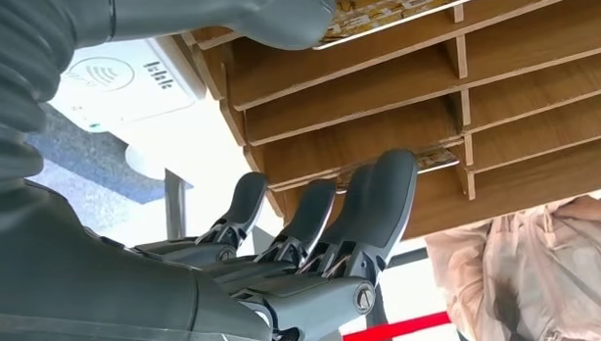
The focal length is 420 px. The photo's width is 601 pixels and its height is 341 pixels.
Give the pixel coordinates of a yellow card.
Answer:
(396, 1)

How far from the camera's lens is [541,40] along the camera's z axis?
0.170m

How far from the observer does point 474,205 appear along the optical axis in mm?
227

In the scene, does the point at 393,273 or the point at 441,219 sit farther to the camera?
the point at 393,273

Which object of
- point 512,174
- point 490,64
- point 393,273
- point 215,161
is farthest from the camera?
point 393,273

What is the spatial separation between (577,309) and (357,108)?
0.679 metres

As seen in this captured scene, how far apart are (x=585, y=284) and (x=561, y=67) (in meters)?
0.632

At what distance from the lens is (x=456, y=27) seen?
6.04 inches

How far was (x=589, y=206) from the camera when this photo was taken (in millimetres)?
720

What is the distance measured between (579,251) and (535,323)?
0.475 ft

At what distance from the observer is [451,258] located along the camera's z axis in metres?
0.839

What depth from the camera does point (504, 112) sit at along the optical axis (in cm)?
18.3

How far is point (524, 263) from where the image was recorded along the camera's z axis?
0.727 m

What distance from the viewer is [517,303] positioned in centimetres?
71.2

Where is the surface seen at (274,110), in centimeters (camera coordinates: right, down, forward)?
(-1.1, -2.6, 18.5)

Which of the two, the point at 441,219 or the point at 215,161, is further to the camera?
the point at 215,161

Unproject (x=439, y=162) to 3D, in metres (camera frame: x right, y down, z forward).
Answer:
(0.063, -0.004, 0.187)

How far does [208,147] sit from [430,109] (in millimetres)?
202
